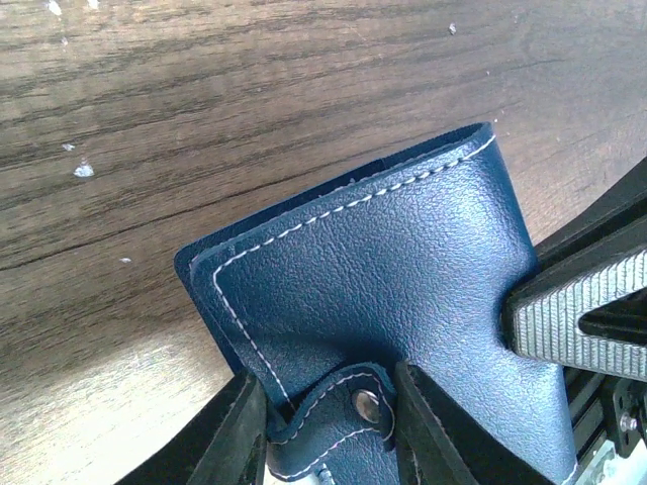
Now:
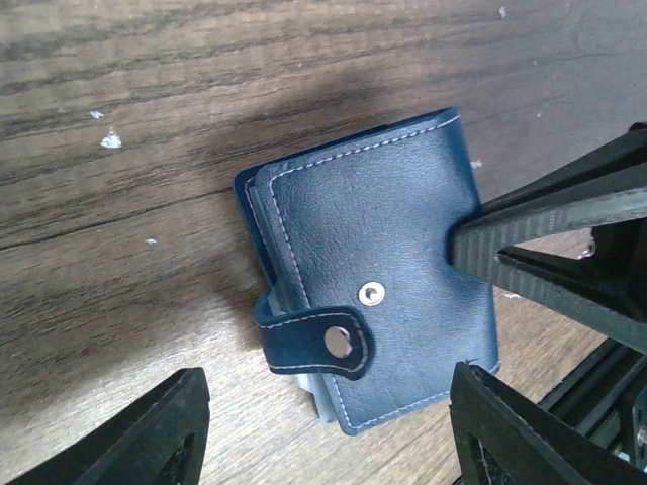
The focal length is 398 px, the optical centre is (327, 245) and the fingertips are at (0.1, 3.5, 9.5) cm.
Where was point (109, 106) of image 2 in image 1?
[80, 138]
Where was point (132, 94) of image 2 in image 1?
[102, 126]
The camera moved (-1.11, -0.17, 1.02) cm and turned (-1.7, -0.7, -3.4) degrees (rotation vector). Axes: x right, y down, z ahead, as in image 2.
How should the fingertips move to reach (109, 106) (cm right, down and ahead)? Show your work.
In image 1: (80, 138)
Lens distortion: small
Corrected for the turn = (80, 138) rotated by (1.7, 0.7, 3.4) degrees = (92, 112)
Disparity in x = 92 - 109 = -17 px
Pixels from centre = 92 - 327 = -235 px
Depth = (focal length * move right - pixels from centre * move ahead) / disparity = (398 * (-1.11) - (-235) * 1.02) / (-17) = (-441.78 - (-239.7)) / (-17) = -202.08 / (-17) = 11.9 cm
Right of the camera = (x - centre x) * depth / focal length = (109 - 327) * 11.9 / 398 = -6.5 cm
Down from the camera = (y - centre y) * depth / focal length = (106 - 245) * 11.9 / 398 = -4.2 cm
Offset = (right, down, depth) - fingertips = (-6.5, -4.2, 11.9) - (0.1, 3.5, 9.5) = (-6.6, -7.7, 2.4) cm
If I closed now, would that point be between the fingertips? no
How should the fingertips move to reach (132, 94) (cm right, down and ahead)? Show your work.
In image 1: (102, 126)
Lens distortion: small, but the parallax is too slight for a reliable depth
Depth by eye ~ 11.4 cm
Right of the camera = (x - centre x) * depth / focal length = (132 - 327) * 11.4 / 398 = -5.6 cm
Down from the camera = (y - centre y) * depth / focal length = (94 - 245) * 11.4 / 398 = -4.3 cm
Offset = (right, down, depth) - fingertips = (-5.6, -4.3, 11.4) - (0.1, 3.5, 9.5) = (-5.7, -7.8, 1.9) cm
If I closed now, would that point be between the fingertips? no
